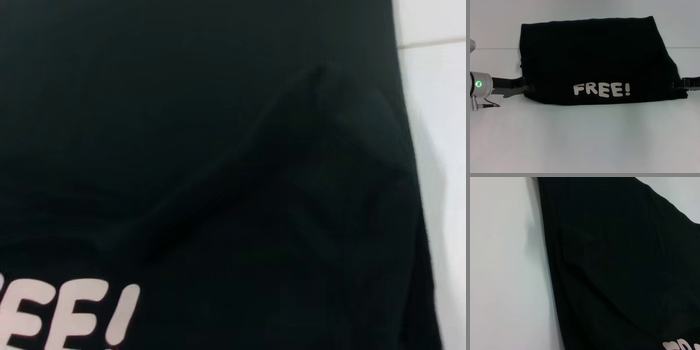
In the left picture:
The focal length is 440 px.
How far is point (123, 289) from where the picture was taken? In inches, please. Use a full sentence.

The distance from the camera to point (123, 289) is 10.1 inches.

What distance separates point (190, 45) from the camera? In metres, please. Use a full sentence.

Point (190, 45) sits 0.346 metres from the camera.

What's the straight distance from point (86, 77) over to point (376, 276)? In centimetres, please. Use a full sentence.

Measured in 3D, the distance from point (86, 77) to point (376, 276) is 26.7 centimetres.

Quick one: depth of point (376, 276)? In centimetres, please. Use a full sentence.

Looking through the camera, point (376, 276) is about 22.9 centimetres away.

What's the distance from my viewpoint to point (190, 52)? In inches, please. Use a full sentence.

Along the camera's viewing axis, point (190, 52) is 13.5 inches out.

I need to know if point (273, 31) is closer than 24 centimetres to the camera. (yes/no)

No.

